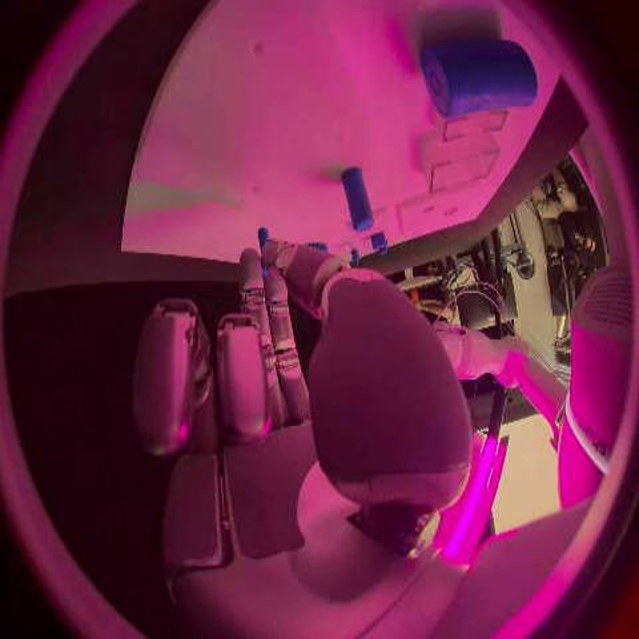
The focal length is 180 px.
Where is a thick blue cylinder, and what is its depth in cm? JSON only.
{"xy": [360, 212], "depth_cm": 11.3}
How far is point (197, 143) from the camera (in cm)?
7.0
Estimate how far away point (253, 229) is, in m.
0.179
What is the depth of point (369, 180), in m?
0.146
